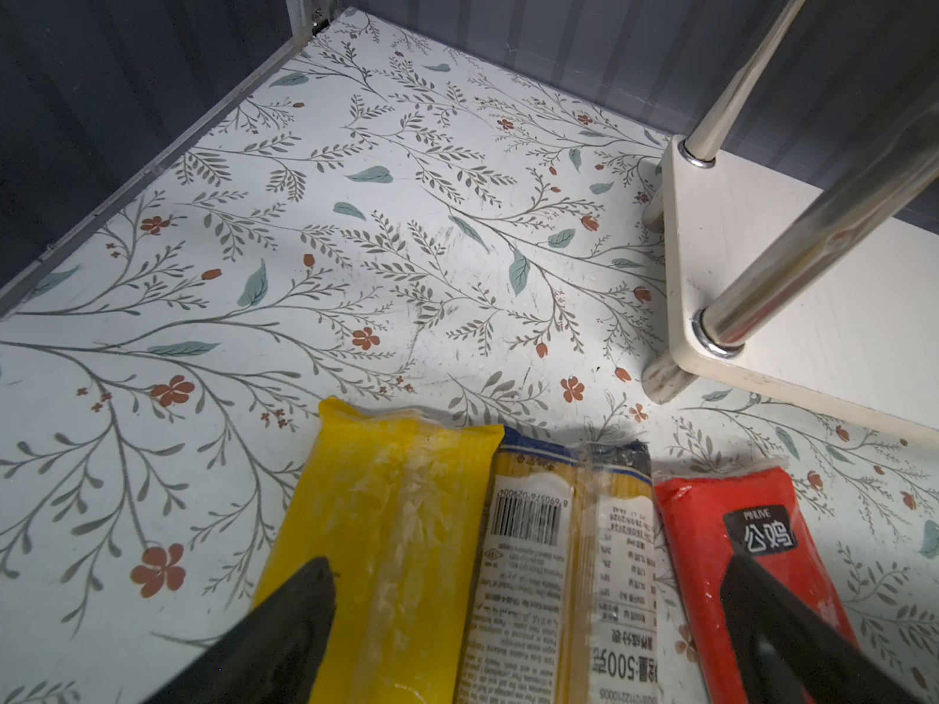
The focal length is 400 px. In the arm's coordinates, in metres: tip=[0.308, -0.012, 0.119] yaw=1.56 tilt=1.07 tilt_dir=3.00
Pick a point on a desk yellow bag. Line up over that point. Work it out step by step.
Desk yellow bag: at (388, 497)
Going straight down, the gripper lands at: (474, 605)
Offset right in the image ≈ -0.041 m
Offset up in the image ≈ 0.037 m
Image right, in the arm's axes = (cos(yaw), sin(yaw)) = (cos(1.56), sin(1.56)) = (0.011, 1.000)
Image up, in the arm's axes = (-sin(yaw), cos(yaw)) = (-1.000, 0.011)
Move = offset right × image right + offset up × image up = -0.041 × (0.011, 1.000) + 0.037 × (-1.000, 0.011) = (-0.037, -0.041) m
New position = tip + move = (0.308, -0.012) + (-0.037, -0.041) = (0.271, -0.053) m
Distance to move = √((-0.037)² + (-0.041)²) = 0.055 m
Already lined up (within 0.02 m)? 0.055 ≥ 0.02, so no
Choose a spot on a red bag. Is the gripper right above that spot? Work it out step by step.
Red bag: at (745, 511)
Going straight down, the gripper lands at: (474, 605)
Offset right in the image ≈ 0.138 m
Offset up in the image ≈ 0.039 m
Image right, in the arm's axes = (cos(yaw), sin(yaw)) = (cos(1.56), sin(1.56)) = (0.011, 1.000)
Image up, in the arm's axes = (-sin(yaw), cos(yaw)) = (-1.000, 0.011)
Move = offset right × image right + offset up × image up = 0.138 × (0.011, 1.000) + 0.039 × (-1.000, 0.011) = (-0.037, 0.138) m
New position = tip + move = (0.308, -0.012) + (-0.037, 0.138) = (0.271, 0.126) m
Distance to move = √((-0.037)² + 0.138²) = 0.143 m
Lined up (within 0.02 m)? 0.143 ≥ 0.02, so no
